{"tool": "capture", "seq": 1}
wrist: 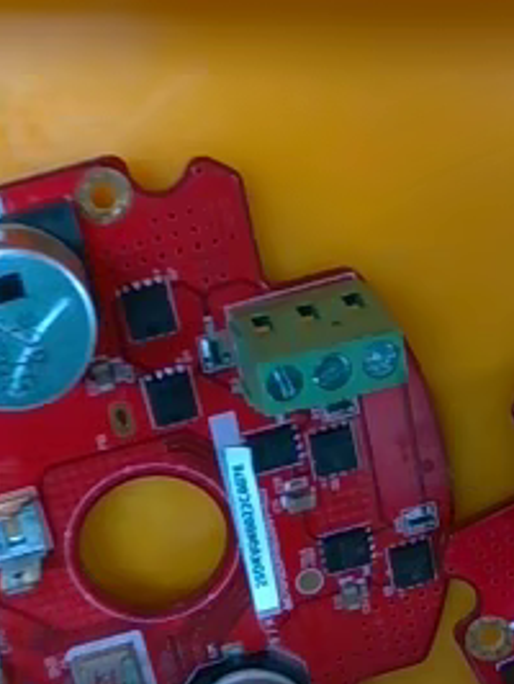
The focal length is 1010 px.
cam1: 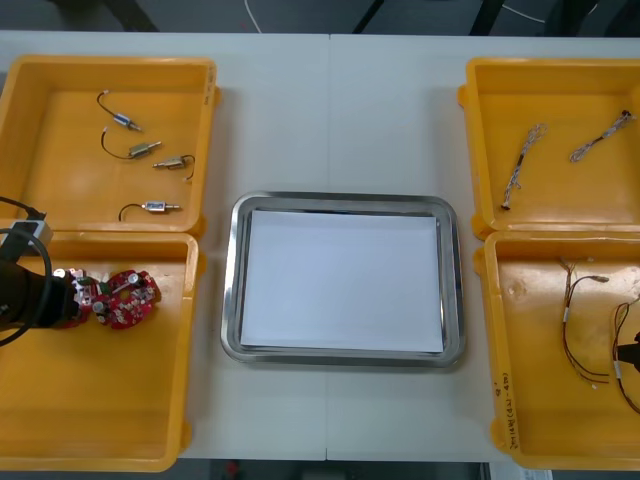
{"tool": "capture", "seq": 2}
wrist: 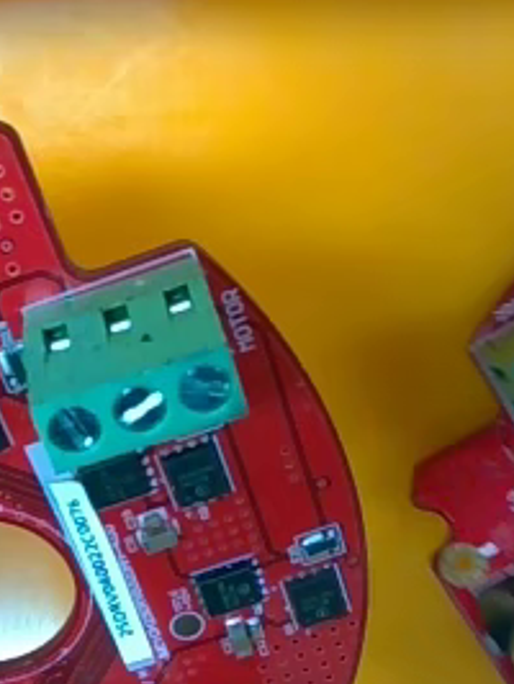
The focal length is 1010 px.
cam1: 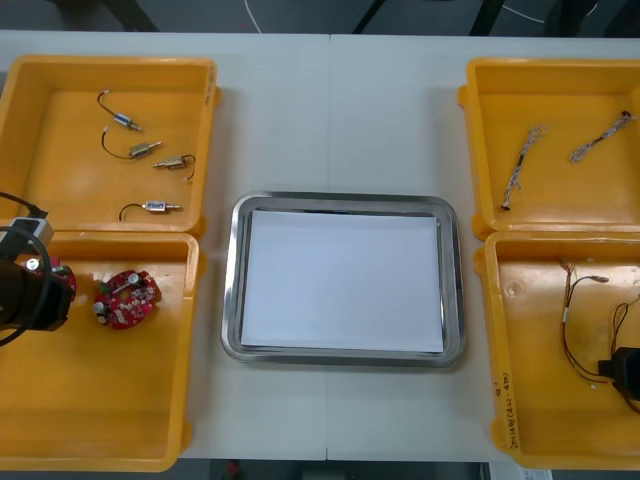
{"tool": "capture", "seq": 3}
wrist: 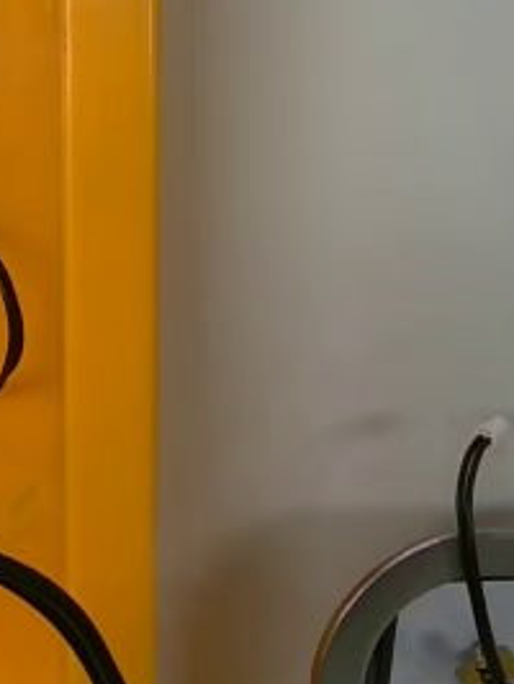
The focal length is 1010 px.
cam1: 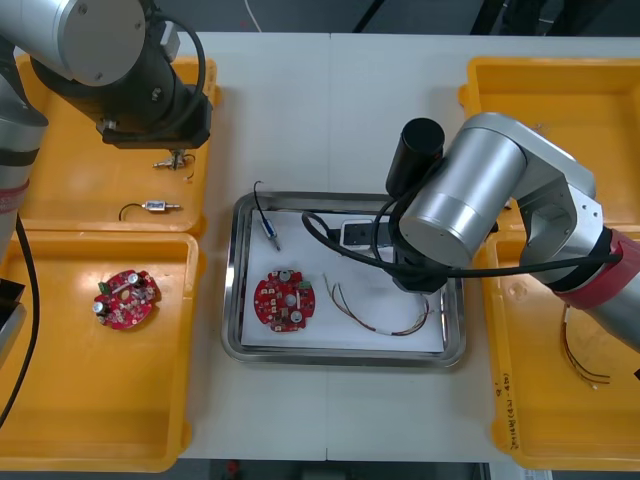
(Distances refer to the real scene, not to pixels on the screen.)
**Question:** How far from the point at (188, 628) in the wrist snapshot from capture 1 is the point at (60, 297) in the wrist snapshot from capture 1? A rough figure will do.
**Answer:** 5 cm

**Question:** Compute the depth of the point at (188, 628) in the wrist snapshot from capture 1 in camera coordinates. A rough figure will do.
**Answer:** 13 cm

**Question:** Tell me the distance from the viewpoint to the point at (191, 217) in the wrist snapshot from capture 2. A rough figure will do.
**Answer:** 13 cm

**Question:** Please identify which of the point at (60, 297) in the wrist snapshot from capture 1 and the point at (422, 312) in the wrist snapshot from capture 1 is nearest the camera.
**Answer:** the point at (60, 297) in the wrist snapshot from capture 1

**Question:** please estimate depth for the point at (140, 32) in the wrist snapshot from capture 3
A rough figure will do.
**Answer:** 17 cm

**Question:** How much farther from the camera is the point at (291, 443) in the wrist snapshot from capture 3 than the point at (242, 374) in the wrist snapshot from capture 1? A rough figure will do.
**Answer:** 14 cm

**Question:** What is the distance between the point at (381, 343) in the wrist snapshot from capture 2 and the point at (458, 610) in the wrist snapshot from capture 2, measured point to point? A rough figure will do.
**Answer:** 4 cm

